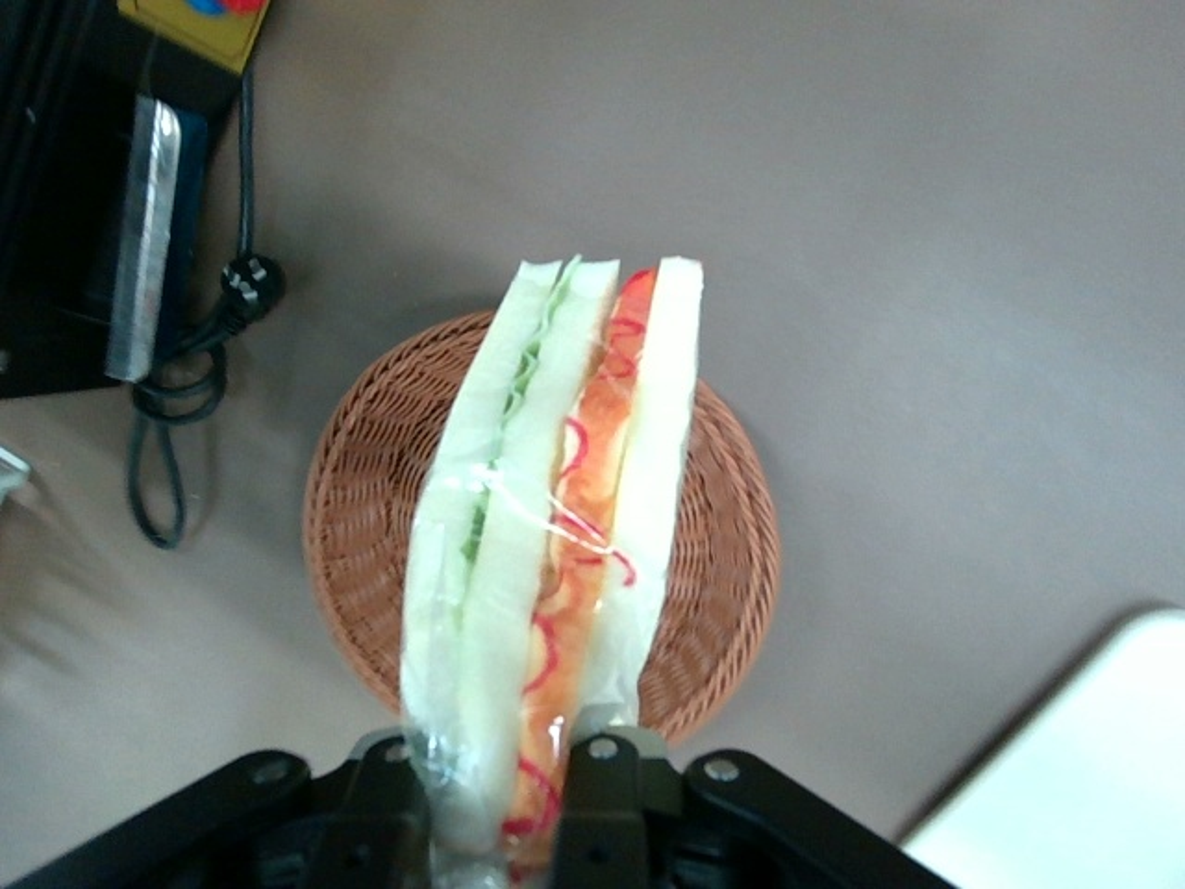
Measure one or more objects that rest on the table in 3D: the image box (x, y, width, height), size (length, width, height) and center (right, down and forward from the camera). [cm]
- black power cord: [126, 70, 159, 480], [30.9, 7.7, 3.1], [-25.5, -7.7, 48.2] cm

